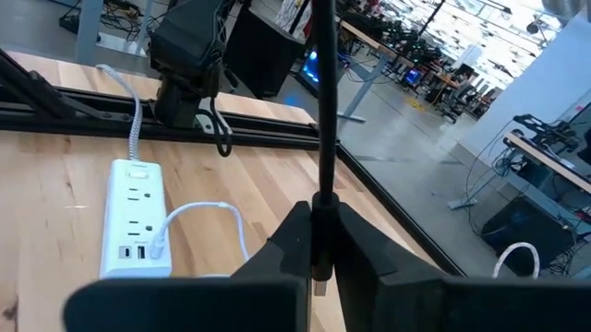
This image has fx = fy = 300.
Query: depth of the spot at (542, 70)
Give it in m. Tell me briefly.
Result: Maybe 3.815m.
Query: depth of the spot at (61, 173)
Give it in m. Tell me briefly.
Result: Maybe 0.305m.
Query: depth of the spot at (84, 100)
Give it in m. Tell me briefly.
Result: Maybe 0.386m.
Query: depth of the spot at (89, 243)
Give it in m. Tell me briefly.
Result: Maybe 0.264m.
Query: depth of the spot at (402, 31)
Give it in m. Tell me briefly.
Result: Maybe 3.137m.
